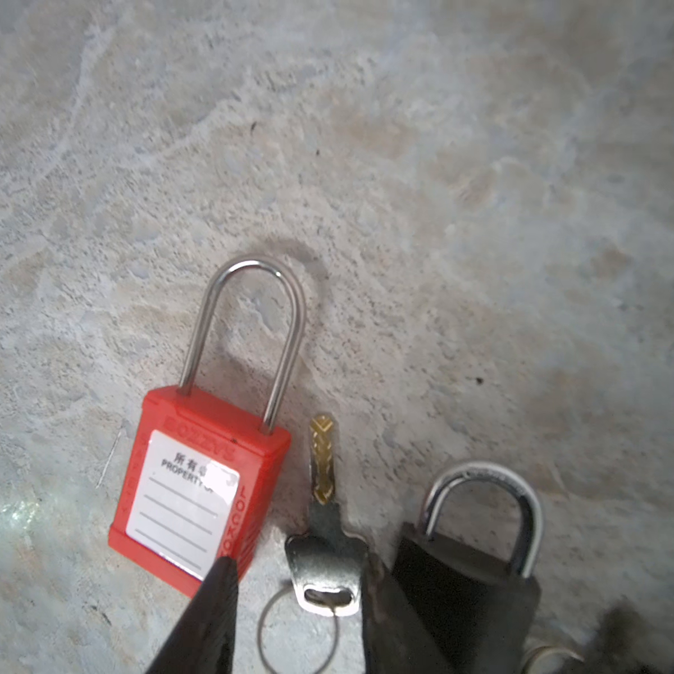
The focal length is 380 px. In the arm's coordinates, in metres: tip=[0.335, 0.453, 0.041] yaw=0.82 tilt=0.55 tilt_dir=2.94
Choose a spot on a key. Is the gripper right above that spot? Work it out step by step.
Key: at (326, 555)
Where the gripper would land: (303, 546)
Gap right in the image ~ 0.006 m
Gap up in the image ~ -0.002 m
Image right, in the arm's axes = (cos(yaw), sin(yaw)) = (cos(0.82), sin(0.82)) = (0.682, 0.731)
Image up, in the arm's axes = (-sin(yaw), cos(yaw)) = (-0.731, 0.682)
Move = gap right * image right + gap up * image up = 0.006 * (0.682, 0.731) + (-0.002) * (-0.731, 0.682) = (0.006, 0.003) m
Target = tip + move = (0.335, 0.453) + (0.006, 0.003) = (0.341, 0.456) m
Length of the move = sqrt(0.006**2 + 0.003**2) = 0.007 m
Lined up (within 0.02 m)? 0.007 < 0.02, so yes
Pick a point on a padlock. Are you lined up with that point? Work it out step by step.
Padlock: at (205, 459)
Where the gripper would land: (303, 546)
Gap right in the image ~ -0.021 m
Gap up in the image ~ 0.027 m
Image right, in the arm's axes = (cos(yaw), sin(yaw)) = (cos(0.82), sin(0.82)) = (0.682, 0.731)
Image up, in the arm's axes = (-sin(yaw), cos(yaw)) = (-0.731, 0.682)
Move = gap right * image right + gap up * image up = -0.021 * (0.682, 0.731) + 0.027 * (-0.731, 0.682) = (-0.034, 0.003) m
Target = tip + move = (0.335, 0.453) + (-0.034, 0.003) = (0.301, 0.456) m
Length of the move = sqrt((-0.034)**2 + 0.003**2) = 0.034 m
Lined up (within 0.02 m)? 0.034 >= 0.02, so no
